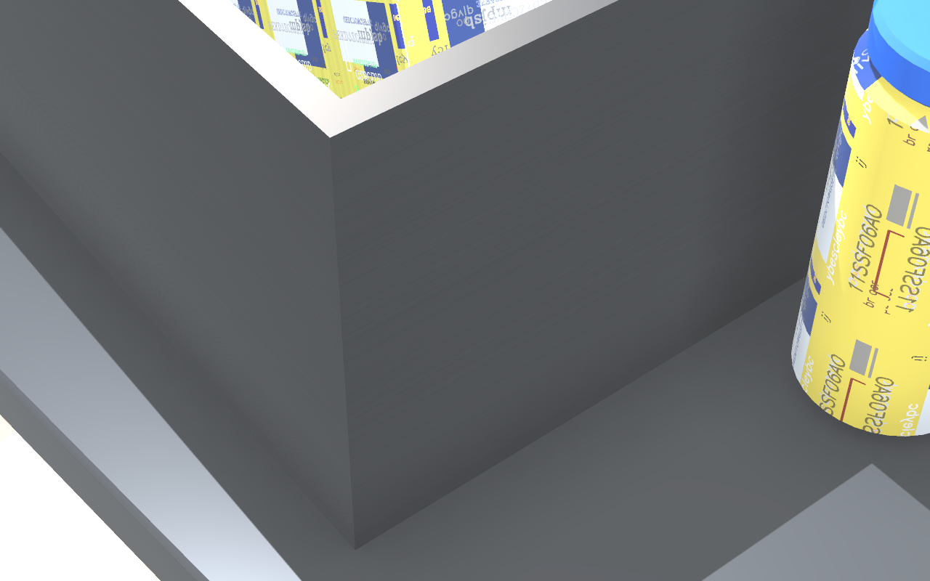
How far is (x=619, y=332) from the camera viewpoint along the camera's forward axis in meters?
0.571

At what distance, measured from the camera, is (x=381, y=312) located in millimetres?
481

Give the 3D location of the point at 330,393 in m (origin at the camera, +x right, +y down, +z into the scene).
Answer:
(-0.039, 0.030, 0.503)

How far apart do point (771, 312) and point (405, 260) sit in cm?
19.4

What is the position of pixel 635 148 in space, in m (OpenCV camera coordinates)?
(0.050, -0.042, 0.513)

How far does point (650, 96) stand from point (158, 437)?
20.3 cm

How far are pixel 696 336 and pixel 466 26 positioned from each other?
145mm

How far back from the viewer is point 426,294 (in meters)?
0.489

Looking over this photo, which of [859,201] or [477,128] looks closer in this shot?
[477,128]

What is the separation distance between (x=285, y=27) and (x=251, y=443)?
0.477ft

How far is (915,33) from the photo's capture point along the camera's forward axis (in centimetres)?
48.5

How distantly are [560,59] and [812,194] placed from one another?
167 millimetres

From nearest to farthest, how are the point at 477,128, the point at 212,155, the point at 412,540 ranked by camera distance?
the point at 477,128
the point at 212,155
the point at 412,540

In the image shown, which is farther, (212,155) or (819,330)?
(819,330)

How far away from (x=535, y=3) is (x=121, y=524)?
21.8cm

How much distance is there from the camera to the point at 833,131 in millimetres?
583

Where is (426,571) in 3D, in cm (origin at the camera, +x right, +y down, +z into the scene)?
(-1.2, 8.8, 54.1)

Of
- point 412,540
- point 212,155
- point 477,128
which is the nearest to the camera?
point 477,128

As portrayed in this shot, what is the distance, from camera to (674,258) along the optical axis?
1.856 ft

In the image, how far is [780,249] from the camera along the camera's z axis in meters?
0.609

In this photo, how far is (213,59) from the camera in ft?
1.518

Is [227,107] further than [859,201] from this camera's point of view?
No

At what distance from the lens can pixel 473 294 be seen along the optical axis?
504mm
